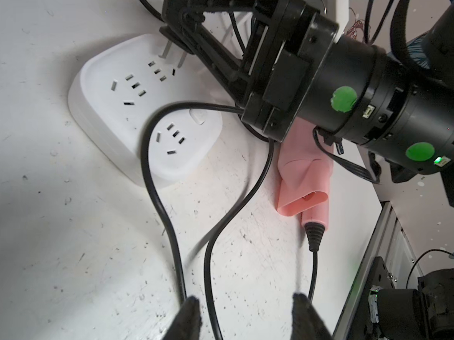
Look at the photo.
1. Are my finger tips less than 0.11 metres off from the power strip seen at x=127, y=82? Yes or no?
No.
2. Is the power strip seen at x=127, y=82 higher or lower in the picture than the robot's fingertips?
Higher.
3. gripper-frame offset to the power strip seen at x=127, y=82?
0.081 metres to the left; 0.052 metres up; 0.121 metres forward.
